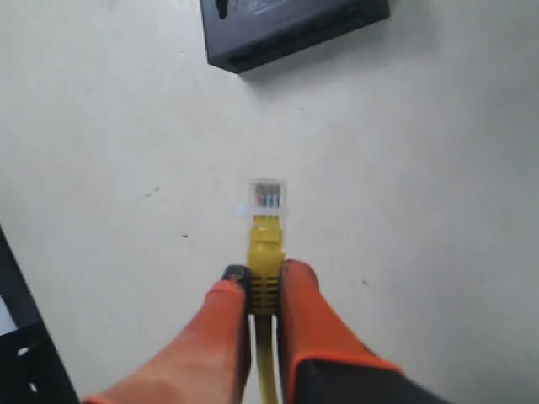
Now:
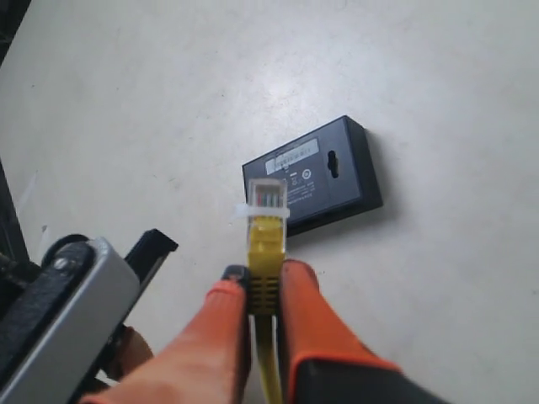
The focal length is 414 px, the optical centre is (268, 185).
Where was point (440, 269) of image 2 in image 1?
[455, 99]
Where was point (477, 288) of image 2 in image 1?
[503, 121]
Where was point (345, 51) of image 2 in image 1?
out of view
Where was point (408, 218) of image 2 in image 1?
[422, 33]
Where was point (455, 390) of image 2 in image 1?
[452, 243]
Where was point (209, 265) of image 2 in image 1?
[156, 106]
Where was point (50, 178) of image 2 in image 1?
out of view
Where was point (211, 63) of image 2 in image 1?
out of view
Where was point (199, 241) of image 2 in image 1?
[143, 77]
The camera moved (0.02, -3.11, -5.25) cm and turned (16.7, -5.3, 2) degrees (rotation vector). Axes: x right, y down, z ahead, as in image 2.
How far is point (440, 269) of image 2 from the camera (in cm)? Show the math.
In image 1: (455, 99)
Lens distortion: small
With the camera's turn undone = (455, 99) rotated by (-16.7, 5.3, -2) degrees = (498, 213)
Disparity in x = 498 − 440 = 58 px
Pixels from centre = 498 − 268 = 230 px
Depth = (focal length × move right − pixels from centre × move ahead) ÷ disparity = (414 × 0.02 − 230 × (-5.25)) ÷ 58 = (8.28 − (-1207.5)) ÷ 58 = 1215.78 ÷ 58 = 21.0 cm
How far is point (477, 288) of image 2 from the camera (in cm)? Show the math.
In image 1: (503, 121)
Lens distortion: small
With the camera's turn undone = (503, 121) rotated by (-16.7, 5.3, -2) degrees = (555, 233)
Disparity in x = 555 − 477 = 78 px
Pixels from centre = 555 − 268 = 287 px
Depth = (focal length × move right − pixels from centre × move ahead) ÷ disparity = (414 × 0.02 − 287 × (-5.25)) ÷ 78 = (8.28 − (-1506.75)) ÷ 78 = 1515.03 ÷ 78 = 19.4 cm
